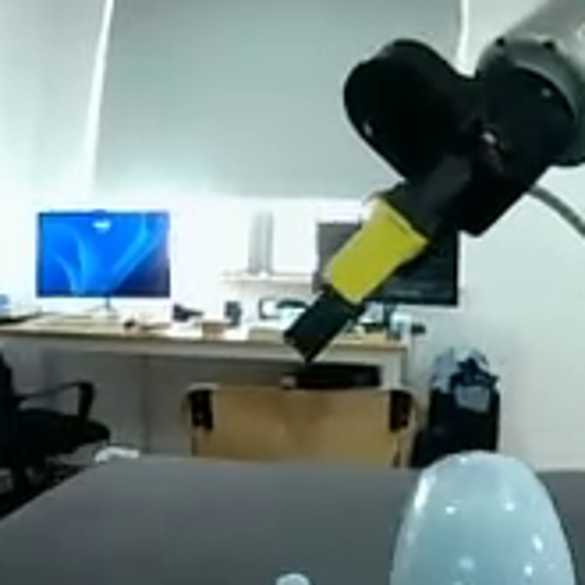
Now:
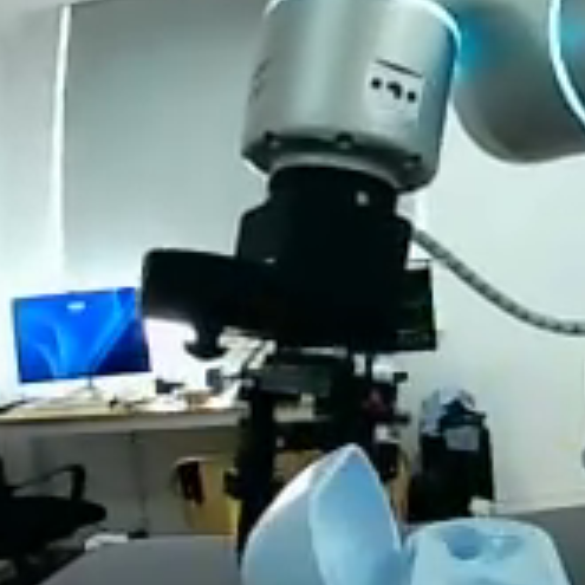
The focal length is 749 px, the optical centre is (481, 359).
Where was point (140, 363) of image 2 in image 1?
[159, 287]
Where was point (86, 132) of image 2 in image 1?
[132, 54]
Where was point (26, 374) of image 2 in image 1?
[44, 287]
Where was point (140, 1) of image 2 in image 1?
out of view
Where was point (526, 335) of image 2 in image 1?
[547, 302]
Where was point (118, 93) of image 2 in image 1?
[168, 18]
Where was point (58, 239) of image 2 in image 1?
[91, 156]
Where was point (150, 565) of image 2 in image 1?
[161, 482]
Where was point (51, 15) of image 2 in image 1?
out of view
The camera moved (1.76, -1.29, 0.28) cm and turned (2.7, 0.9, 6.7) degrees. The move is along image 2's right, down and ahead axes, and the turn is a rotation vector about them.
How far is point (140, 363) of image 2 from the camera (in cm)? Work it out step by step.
Match in image 1: (159, 287)
Lens distortion: too large to triangulate
Depth ≈ 265.5 cm
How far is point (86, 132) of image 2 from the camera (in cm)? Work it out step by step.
Match in image 1: (132, 54)
Lens distortion: too large to triangulate
Depth ≈ 275.7 cm
